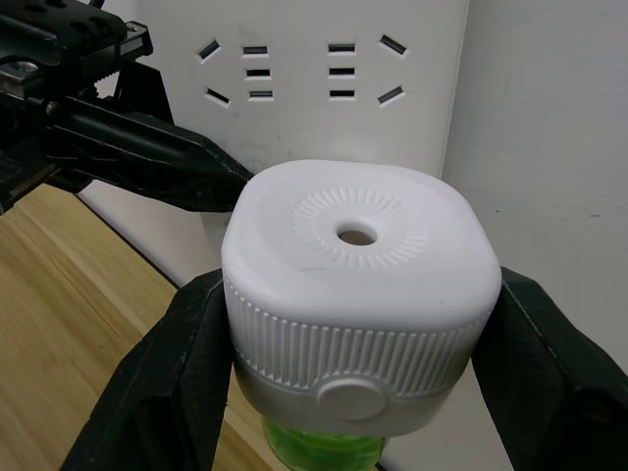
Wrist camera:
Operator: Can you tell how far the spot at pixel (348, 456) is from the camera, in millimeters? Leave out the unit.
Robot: 103
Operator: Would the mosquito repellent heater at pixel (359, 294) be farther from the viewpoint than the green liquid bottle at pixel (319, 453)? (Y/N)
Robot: N.
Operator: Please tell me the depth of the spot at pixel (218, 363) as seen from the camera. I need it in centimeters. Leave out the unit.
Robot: 7.8
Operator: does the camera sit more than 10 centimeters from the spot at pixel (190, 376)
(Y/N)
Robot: N.
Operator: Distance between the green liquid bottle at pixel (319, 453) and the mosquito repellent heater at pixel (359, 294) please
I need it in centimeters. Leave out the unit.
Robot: 6.0
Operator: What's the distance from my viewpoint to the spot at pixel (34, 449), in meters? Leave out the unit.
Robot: 0.270
